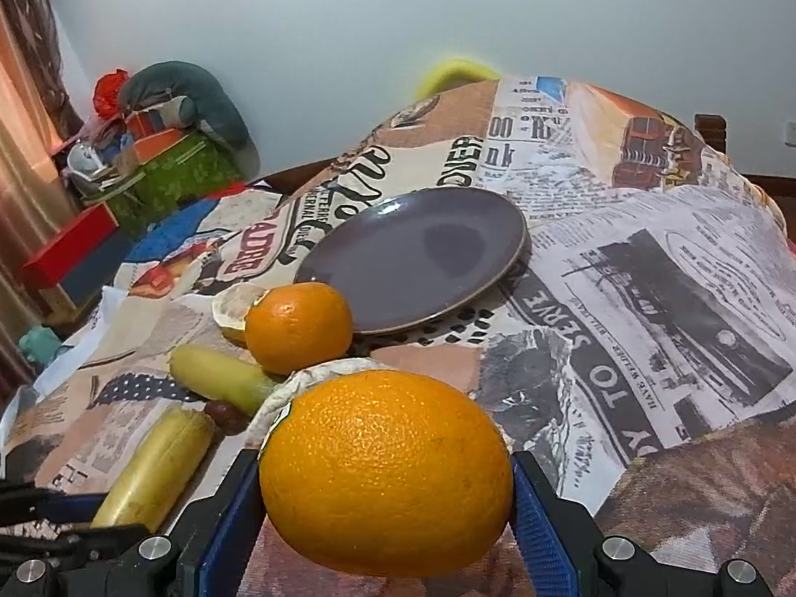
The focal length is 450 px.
Give me the range from the camera to the orange at [385, 473]. Report lengths in metres.
About 0.085 meters.
For a 0.03 meters opening, is the orange at [385, 473] narrow enough? Yes or no?
No
Compute the norm of the vector from the purple plate at [421, 253] to the orange at [385, 473]. Report lengths in metres.
Looks like 0.305 meters.
